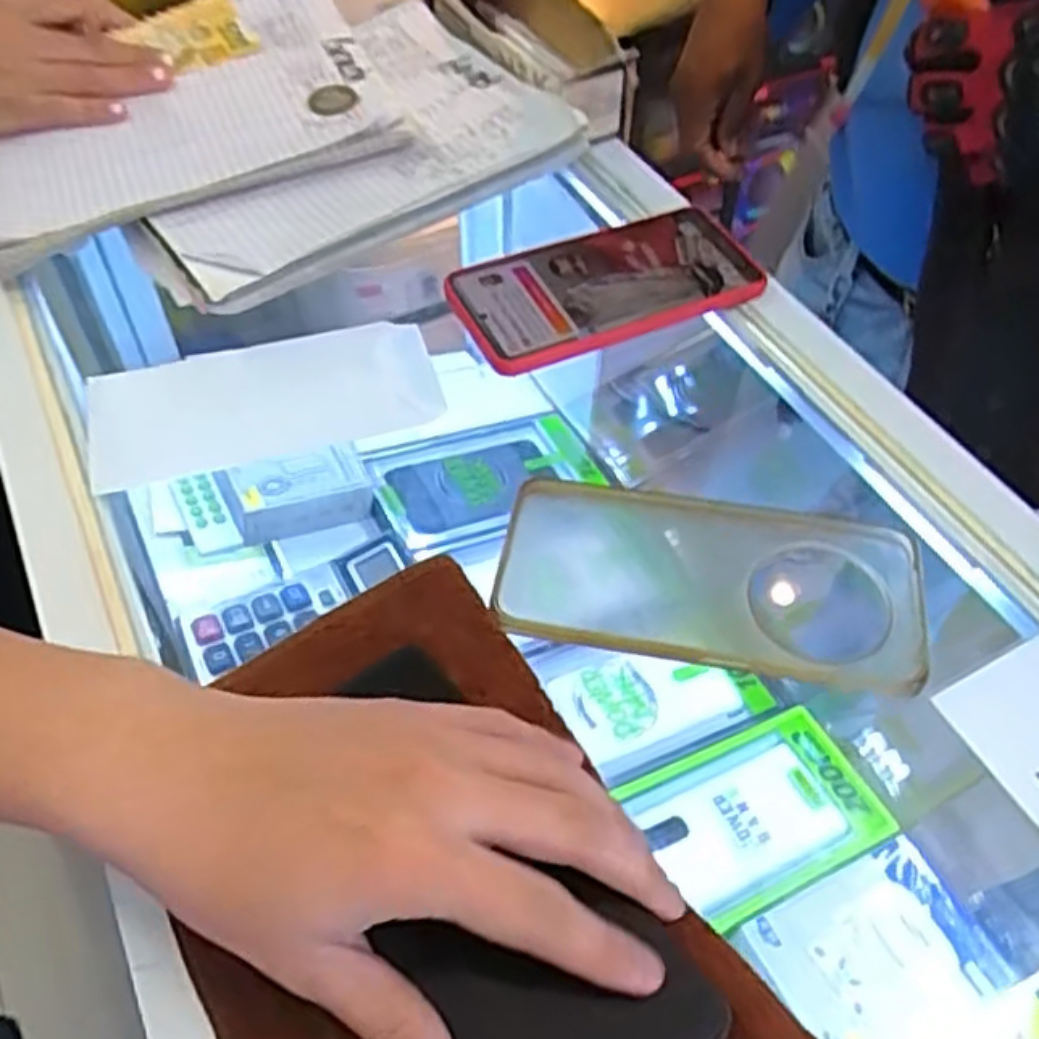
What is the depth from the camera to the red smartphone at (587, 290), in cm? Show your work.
Edge pixels: (464, 330), (741, 249)
Actual size across the view ≈ 15.7 cm
Size in the image = √((741 − 464)² + (330 − 249)²) = 289 px
Focal length ≈ 930 px
Distance from the camera = focal length × actual size ÷ size in the image = 930 × 15.7 ÷ 289 = 50.5 cm
